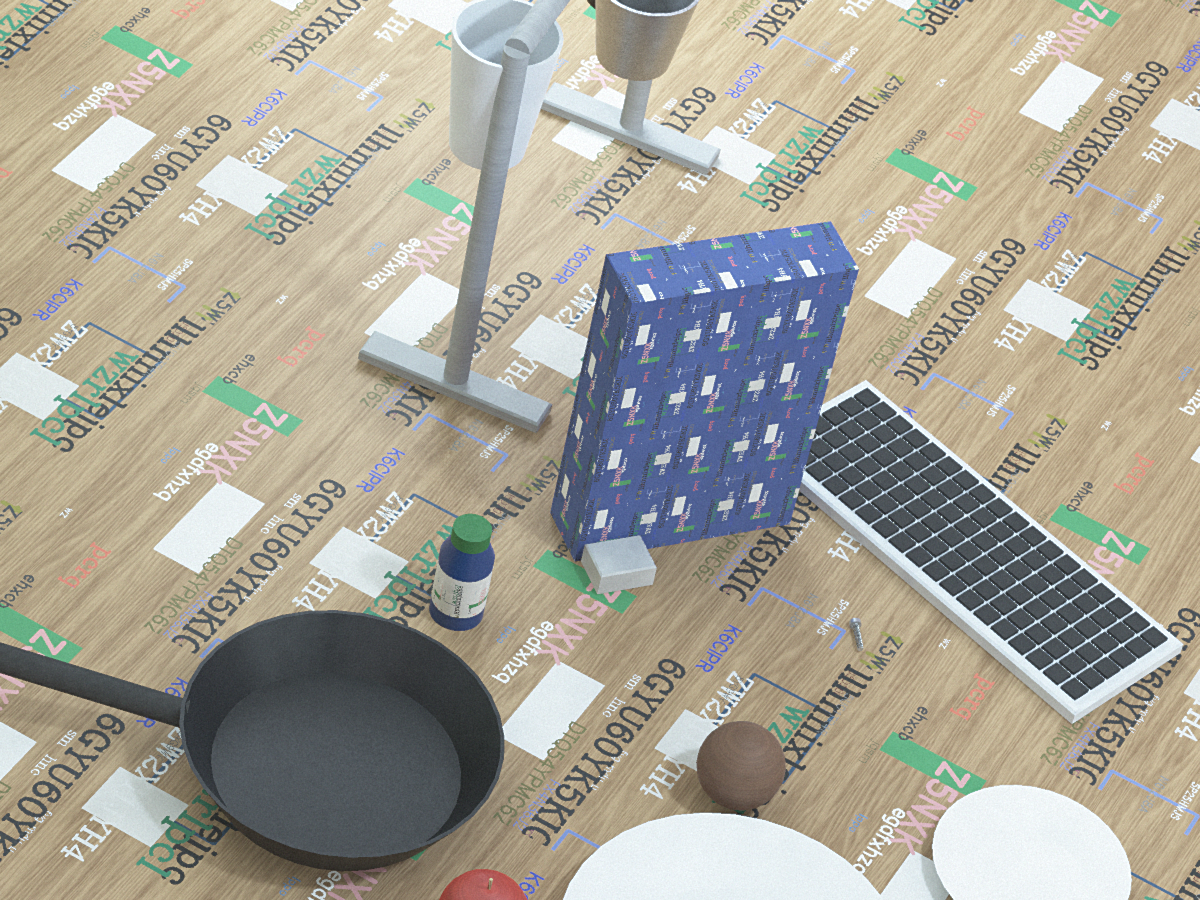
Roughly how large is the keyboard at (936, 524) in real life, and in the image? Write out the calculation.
True span ≈ 34.3 cm
Edge pixels: (817, 425), (1129, 685)
Apparent span = sqrt((1129 - 817)^2 + (685 - 425)^2) = 406 px
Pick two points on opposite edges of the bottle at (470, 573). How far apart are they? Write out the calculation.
True span ≈ 4.1 cm
Edge pixels: (437, 567), (490, 577)
Apparent span = sqrt((490 - 437)^2 + (577 - 567)^2) = 54 px
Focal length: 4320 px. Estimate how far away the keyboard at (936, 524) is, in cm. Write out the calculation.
Depth = focal length * true span / apparent span = 4320 * 34.3 / 406 = 365.0 cm
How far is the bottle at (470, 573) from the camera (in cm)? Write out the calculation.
Depth = focal length * true span / apparent span = 4320 * 4.1 / 54 = 328.0 cm
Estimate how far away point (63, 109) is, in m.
3.675
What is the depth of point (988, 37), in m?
3.946
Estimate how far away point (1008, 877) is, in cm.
322.6
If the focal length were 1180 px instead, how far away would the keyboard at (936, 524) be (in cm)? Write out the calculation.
Depth = focal length * true span / apparent span = 1180 * 34.3 / 406 = 99.7 cm
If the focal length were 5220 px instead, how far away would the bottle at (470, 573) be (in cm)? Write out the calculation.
Depth = focal length * true span / apparent span = 5220 * 4.1 / 54 = 396.3 cm
